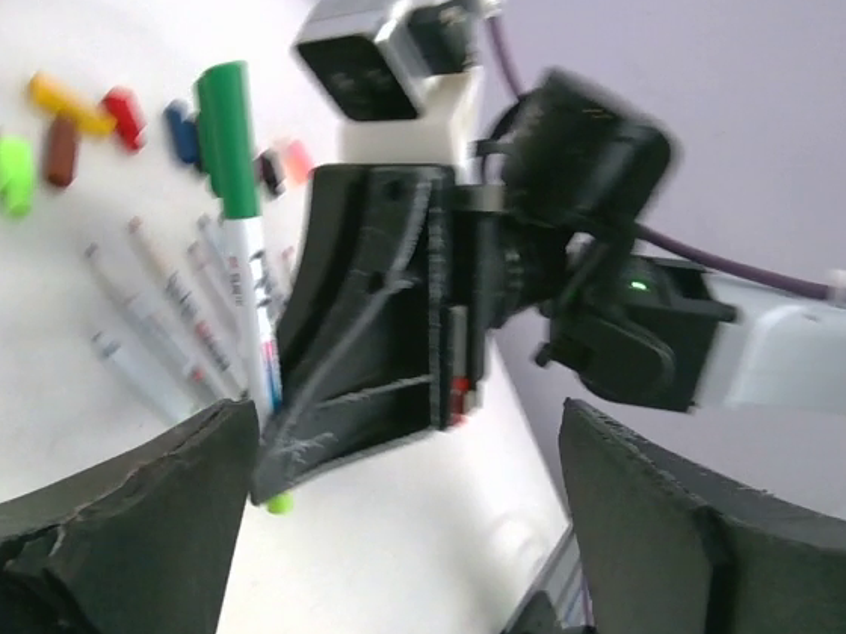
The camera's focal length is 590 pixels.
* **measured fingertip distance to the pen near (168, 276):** 224 mm
